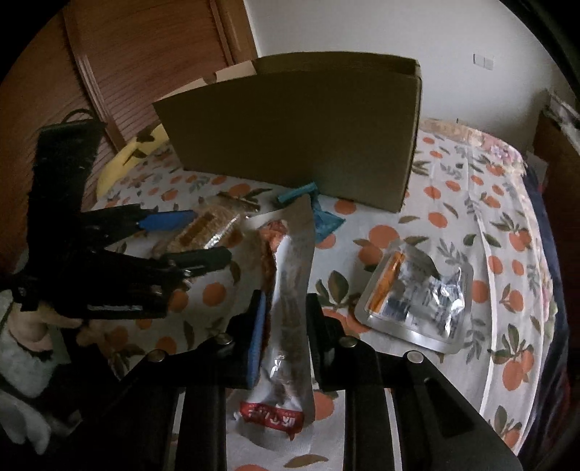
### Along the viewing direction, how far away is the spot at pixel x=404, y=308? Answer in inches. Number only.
4.9

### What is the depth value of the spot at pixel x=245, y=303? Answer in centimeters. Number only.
15.7

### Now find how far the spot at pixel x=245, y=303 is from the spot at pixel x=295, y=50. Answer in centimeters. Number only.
214.7

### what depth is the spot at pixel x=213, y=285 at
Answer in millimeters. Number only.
174

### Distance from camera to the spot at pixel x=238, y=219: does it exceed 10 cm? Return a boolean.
True

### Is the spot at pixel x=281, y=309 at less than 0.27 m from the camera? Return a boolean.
True

